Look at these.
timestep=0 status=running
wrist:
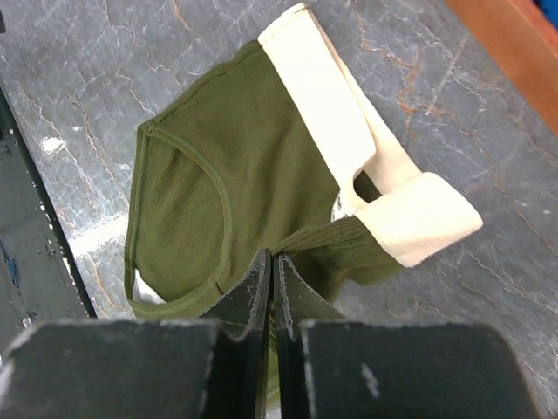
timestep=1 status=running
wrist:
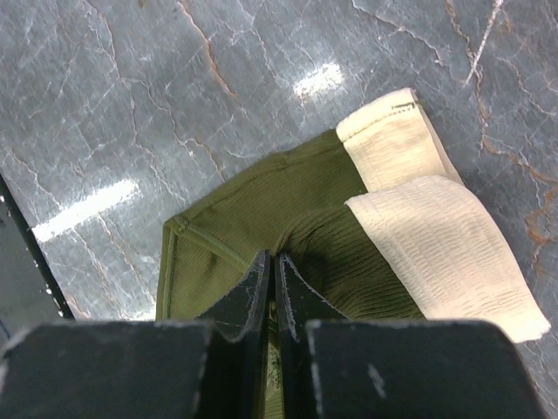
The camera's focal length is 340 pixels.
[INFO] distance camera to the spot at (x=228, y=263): 20.3 cm
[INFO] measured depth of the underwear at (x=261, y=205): 18.8 cm
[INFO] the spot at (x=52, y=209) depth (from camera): 23.8 cm
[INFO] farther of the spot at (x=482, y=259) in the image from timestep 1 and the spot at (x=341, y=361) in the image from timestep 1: The spot at (x=482, y=259) in the image from timestep 1
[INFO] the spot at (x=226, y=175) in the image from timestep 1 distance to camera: 19.6 cm
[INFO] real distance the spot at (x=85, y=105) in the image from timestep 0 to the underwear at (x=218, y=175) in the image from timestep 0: 13.8 cm
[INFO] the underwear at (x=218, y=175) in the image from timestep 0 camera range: 25.3 cm
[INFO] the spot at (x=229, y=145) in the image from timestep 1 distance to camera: 19.2 cm
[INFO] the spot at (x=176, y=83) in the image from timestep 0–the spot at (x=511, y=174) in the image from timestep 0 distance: 23.8 cm
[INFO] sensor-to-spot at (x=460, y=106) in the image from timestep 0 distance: 20.9 cm
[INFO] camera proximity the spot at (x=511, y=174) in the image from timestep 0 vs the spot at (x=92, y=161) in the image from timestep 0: The spot at (x=511, y=174) in the image from timestep 0
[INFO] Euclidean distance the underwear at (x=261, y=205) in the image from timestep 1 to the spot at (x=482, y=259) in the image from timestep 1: 10.7 cm
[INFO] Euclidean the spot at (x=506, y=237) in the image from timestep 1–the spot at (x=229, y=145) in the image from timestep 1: 14.9 cm
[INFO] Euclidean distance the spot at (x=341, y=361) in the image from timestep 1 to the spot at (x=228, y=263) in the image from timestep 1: 17.5 cm
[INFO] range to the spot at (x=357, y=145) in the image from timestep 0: 21.9 cm
